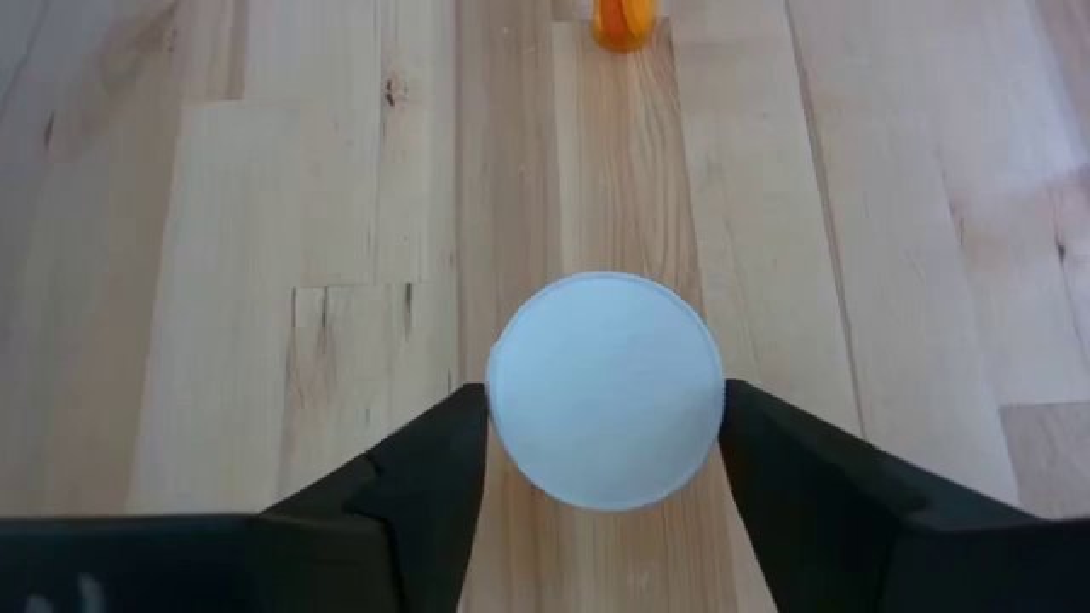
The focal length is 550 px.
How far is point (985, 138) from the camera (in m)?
0.191
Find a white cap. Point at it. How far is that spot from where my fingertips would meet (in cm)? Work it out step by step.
Where the fingertips would meet: at (601, 408), depth ≈ 11.0 cm
White cap: at (603, 363), depth ≈ 10.5 cm
Forward = object depth - fingertip depth = 10.5 - 11.0 = -0.5 cm
Right of the fingertips ≈ 0.0 cm
Down from the fingertips ≈ -0.9 cm
Distance = √(forward² + right² + down²) = √((-0.5)² + 0.0² + (-0.9)²) = 1.0 cm
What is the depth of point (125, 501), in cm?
16.2
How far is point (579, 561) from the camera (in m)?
0.159
